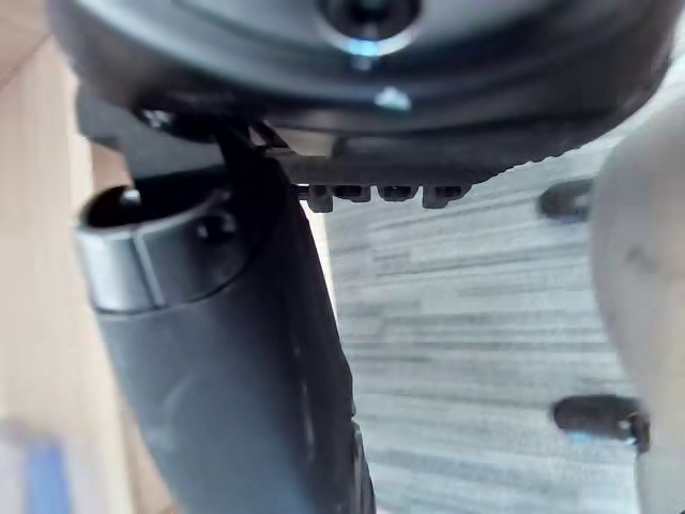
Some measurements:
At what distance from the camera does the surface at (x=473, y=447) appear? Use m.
about 0.617 m
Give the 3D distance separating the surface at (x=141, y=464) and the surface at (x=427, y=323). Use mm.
about 501 mm
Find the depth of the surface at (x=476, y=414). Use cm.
about 61.1 cm
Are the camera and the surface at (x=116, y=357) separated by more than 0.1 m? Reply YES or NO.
NO
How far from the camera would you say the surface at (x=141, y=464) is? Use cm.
about 37.5 cm
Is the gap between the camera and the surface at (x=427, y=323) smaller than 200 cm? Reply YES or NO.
YES
